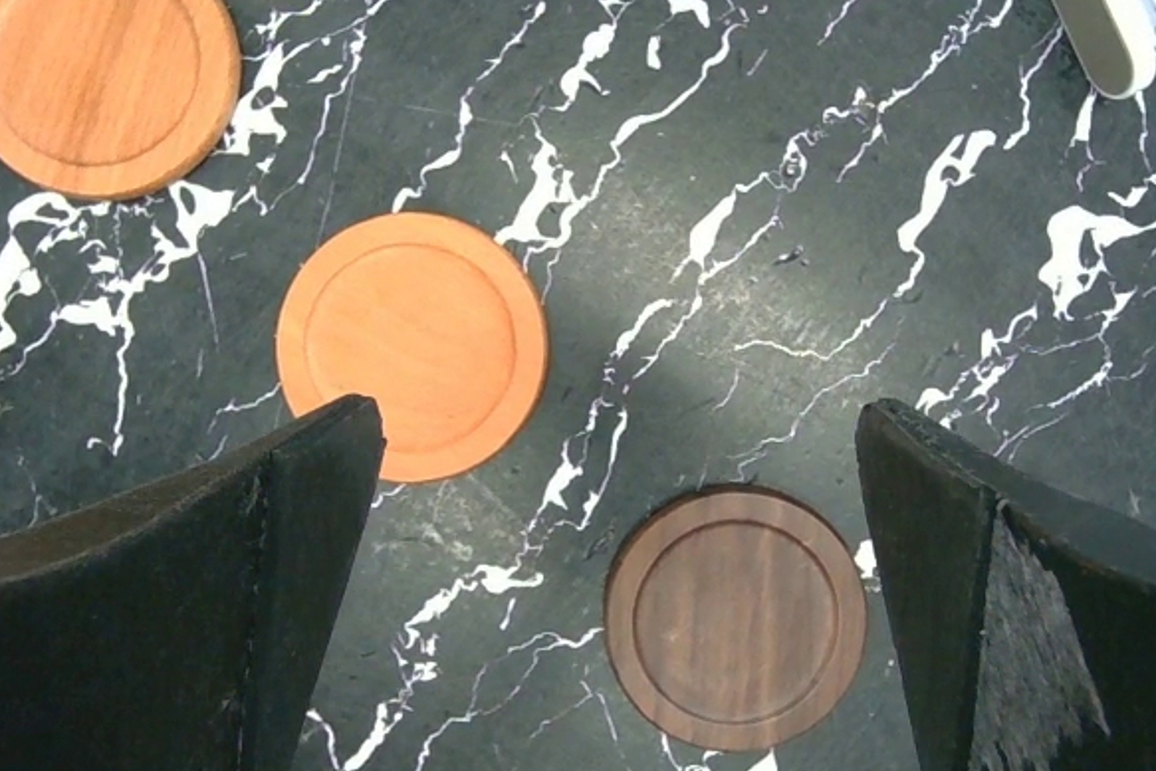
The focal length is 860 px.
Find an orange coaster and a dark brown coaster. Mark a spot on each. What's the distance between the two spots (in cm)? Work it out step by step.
Orange coaster: at (98, 56), depth ≈ 28.3 cm
Dark brown coaster: at (734, 601), depth ≈ 29.1 cm
Gap in the image plane ≈ 28.0 cm
Depth gap = 29.1 - 28.3 = 0.8 cm
Straight-line distance = √(gap in the image plane² + depth gap²) = √(28.0² + 0.8²) = 28.0 cm
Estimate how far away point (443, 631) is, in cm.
29.2
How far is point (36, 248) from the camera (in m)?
0.287
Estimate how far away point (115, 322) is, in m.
0.288
